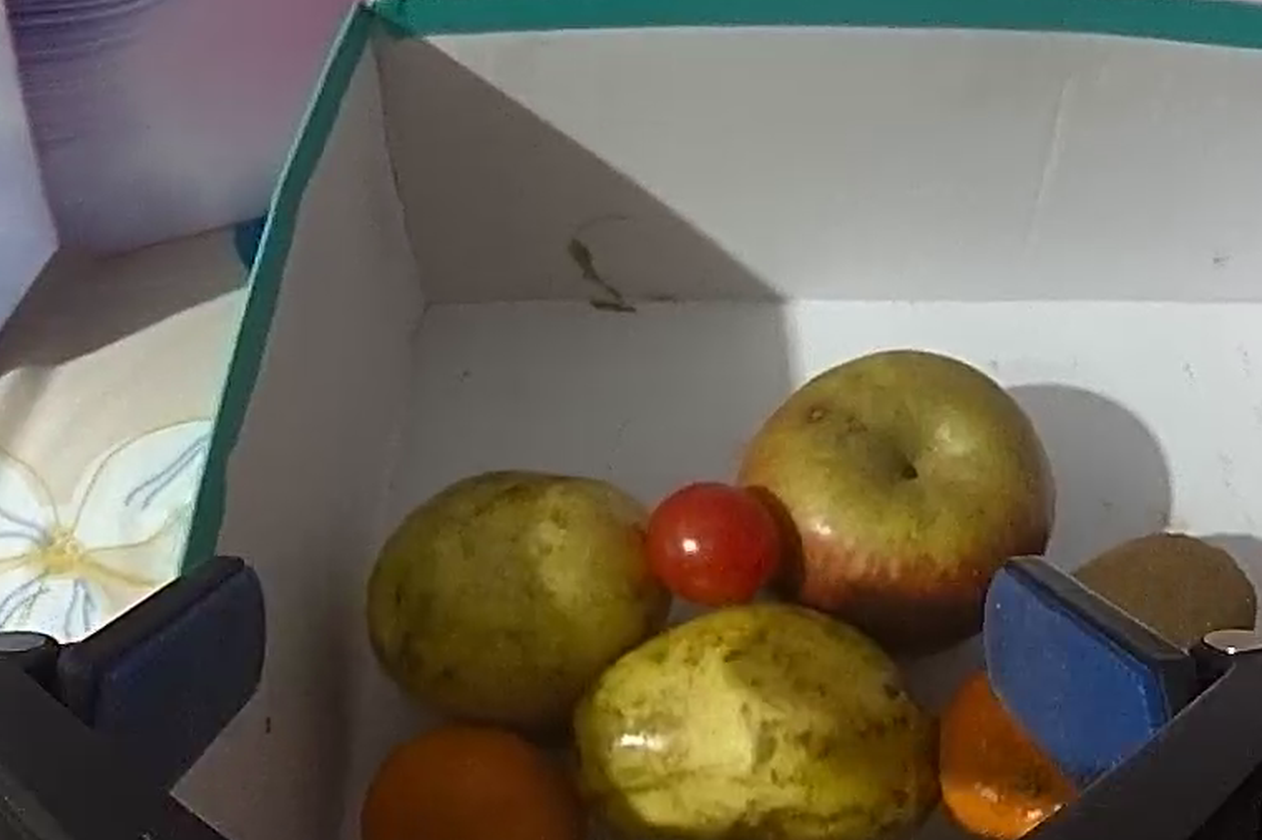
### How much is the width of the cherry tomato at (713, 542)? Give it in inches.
1.0 in.

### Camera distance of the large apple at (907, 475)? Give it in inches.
9.8 in.

